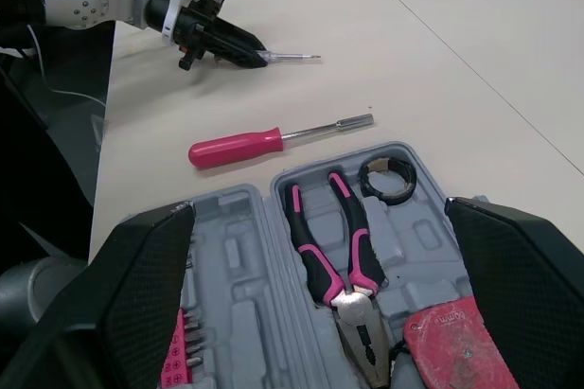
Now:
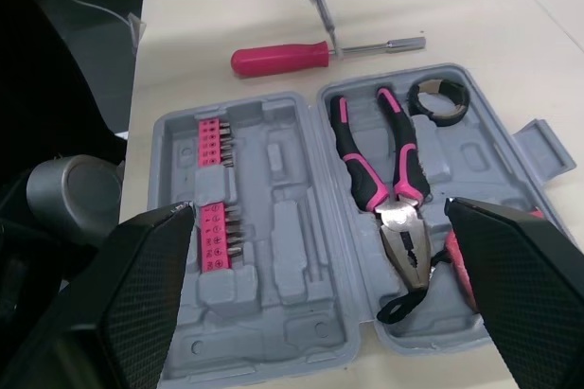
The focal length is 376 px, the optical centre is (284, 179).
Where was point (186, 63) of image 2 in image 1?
[148, 159]
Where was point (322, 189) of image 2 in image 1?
[278, 286]
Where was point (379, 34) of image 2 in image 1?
[329, 113]
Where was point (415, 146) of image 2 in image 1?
[366, 230]
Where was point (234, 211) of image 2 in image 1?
[193, 316]
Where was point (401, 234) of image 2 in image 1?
[358, 328]
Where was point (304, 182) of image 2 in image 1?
[263, 276]
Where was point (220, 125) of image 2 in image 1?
hidden
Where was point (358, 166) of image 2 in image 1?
[312, 257]
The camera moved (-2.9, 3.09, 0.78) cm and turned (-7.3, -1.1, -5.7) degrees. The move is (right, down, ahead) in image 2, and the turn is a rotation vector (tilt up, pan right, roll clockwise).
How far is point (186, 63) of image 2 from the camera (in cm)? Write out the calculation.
Match in image 1: (148, 159)
Lens distortion: small
With the camera's turn undone = (148, 159) rotated by (7.3, 1.1, 5.7) degrees = (159, 97)
Disparity in y = 97 - 63 = 34 px
Pixels from centre = 97 - 179 = -82 px
Depth = (focal length · move down - pixels from centre · move ahead) / disparity = (376 · 3.09 - (-82) · 0.78) / 34 = (1161.84 - (-63.96)) / 34 = 1225.8 / 34 = 36.1 cm
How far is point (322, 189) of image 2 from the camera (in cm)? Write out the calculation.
Match in image 1: (278, 286)
Lens distortion: small
With the camera's turn undone = (278, 286) rotated by (7.3, 1.1, 5.7) degrees = (277, 235)
Disparity in y = 235 - 189 = 46 px
Pixels from centre = 235 - 179 = 56 px
Depth = (focal length · move down - pixels from centre · move ahead) / disparity = (376 · 3.09 - 56 · 0.78) / 46 = (1161.84 - 43.68) / 46 = 1118.16 / 46 = 24.3 cm
